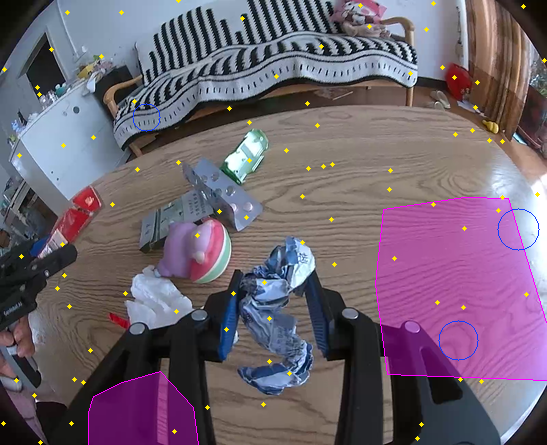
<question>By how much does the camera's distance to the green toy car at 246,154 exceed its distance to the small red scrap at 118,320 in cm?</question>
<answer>about 9.2 cm</answer>
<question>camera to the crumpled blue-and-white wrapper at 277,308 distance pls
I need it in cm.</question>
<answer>about 10.0 cm</answer>
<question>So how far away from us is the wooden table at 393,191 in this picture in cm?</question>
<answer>about 20.0 cm</answer>
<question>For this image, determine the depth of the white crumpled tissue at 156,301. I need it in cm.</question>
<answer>about 15.4 cm</answer>
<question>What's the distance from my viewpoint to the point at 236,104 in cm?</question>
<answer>about 84.5 cm</answer>
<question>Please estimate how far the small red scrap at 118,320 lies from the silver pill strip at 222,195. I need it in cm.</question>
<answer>about 17.6 cm</answer>
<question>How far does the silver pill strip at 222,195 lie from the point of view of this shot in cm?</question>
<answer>about 20.5 cm</answer>
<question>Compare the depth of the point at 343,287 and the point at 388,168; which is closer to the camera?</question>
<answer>the point at 343,287</answer>
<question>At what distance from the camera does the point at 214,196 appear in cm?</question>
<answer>about 20.9 cm</answer>
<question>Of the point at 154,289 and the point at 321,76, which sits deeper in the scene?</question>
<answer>the point at 321,76</answer>
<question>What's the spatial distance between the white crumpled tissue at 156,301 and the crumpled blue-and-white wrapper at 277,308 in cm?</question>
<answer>about 12.0 cm</answer>
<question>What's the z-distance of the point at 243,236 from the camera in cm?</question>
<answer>about 21.0 cm</answer>
